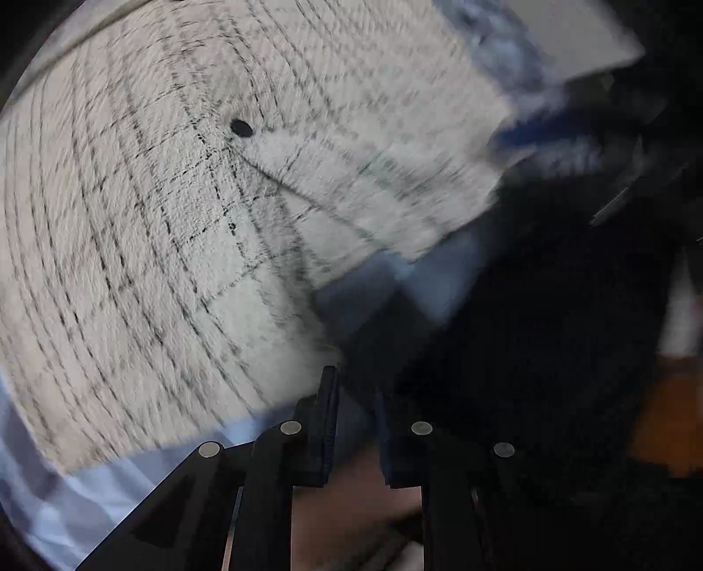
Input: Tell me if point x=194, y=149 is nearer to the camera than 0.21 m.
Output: yes
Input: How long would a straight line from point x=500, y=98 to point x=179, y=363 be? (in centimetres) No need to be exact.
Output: The distance is about 42 cm.
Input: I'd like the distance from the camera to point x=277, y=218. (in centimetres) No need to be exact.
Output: Its depth is about 14 cm.
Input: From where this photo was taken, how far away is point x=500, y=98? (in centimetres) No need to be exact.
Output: Roughly 24 cm.
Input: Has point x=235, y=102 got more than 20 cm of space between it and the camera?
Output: no
